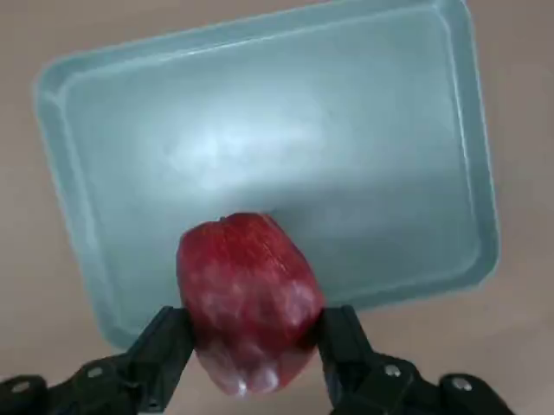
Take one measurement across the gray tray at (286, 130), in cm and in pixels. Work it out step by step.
True span ≈ 36.3 cm
Edges: (63, 209), (486, 128)
Span in the image = sqrt((486 - 63)^2 + (209 - 128)^2) = 431 px
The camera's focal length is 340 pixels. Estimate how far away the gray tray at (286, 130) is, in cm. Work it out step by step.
Depth = focal length * true span / span in the image = 340 * 36.3 / 431 = 28.6 cm
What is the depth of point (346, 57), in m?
0.272
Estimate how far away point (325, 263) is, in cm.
29.2
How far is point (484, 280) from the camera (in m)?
0.285
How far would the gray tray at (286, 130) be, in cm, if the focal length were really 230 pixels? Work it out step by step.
Depth = focal length * true span / span in the image = 230 * 36.3 / 431 = 19.4 cm
